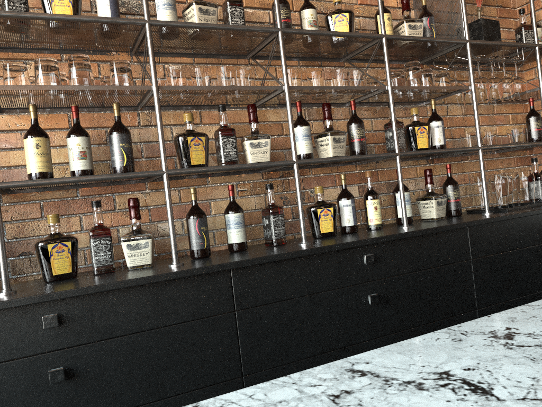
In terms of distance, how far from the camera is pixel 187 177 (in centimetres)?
218

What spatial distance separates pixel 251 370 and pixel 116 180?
37.6 inches

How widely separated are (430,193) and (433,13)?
105cm

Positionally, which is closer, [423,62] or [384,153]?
[384,153]

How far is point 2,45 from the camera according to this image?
1852 millimetres

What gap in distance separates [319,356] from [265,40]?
139 cm

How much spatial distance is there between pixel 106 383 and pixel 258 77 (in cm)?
155

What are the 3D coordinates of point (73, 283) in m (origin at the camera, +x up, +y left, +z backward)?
(-0.27, 0.68, -1.62)

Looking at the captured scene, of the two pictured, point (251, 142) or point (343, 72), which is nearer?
point (251, 142)

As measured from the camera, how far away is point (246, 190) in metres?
2.30

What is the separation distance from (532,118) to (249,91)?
192 cm

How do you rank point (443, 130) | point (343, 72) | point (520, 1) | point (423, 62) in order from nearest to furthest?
point (343, 72)
point (443, 130)
point (423, 62)
point (520, 1)

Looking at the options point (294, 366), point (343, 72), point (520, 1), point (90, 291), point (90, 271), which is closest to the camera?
point (90, 291)

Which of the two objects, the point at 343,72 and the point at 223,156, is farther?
the point at 343,72

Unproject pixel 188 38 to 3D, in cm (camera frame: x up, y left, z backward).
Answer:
(70, 35, -200)

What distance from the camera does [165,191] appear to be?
5.80 feet

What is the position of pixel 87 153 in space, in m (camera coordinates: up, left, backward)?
(0.19, 0.71, -1.81)

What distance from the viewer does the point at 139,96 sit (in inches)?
82.8

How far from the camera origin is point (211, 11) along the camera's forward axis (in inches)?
78.2

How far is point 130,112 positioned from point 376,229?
1.29m

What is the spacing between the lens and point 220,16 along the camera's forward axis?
2.29 m

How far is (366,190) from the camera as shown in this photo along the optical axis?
8.58 ft

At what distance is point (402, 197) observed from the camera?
225 centimetres
